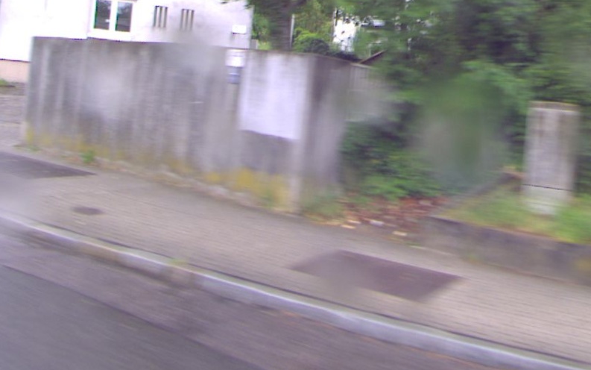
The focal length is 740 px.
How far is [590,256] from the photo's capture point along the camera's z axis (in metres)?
6.34

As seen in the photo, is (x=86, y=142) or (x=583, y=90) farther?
(x=86, y=142)

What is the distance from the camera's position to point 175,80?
1001 cm

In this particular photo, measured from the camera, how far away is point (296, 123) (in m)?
8.52

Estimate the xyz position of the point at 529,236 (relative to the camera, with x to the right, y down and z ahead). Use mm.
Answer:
(2171, 468, 6670)

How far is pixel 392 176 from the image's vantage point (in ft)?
30.6

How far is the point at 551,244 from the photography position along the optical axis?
6.51 meters

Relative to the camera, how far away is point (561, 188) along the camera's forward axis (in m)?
7.38

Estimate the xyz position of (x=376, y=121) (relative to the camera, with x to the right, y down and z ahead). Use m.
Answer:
(1.13, -0.85, 10.06)

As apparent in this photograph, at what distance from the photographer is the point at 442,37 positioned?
33.8 ft

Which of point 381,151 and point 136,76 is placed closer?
point 381,151

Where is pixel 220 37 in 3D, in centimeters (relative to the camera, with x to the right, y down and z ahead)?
(-293, -564, 2945)

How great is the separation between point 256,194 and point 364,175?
152cm

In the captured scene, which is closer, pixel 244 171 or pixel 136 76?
pixel 244 171

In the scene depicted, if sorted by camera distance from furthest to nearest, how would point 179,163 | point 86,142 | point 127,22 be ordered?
point 127,22, point 86,142, point 179,163

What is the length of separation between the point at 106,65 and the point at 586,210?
23.6 ft

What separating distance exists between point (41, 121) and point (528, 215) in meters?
8.20

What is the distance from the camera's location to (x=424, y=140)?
951cm

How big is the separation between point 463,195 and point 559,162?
1517 millimetres

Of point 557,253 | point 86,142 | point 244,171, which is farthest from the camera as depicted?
point 86,142

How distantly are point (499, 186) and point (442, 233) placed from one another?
972 mm

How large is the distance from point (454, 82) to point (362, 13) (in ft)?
5.49

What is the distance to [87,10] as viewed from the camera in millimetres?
28817
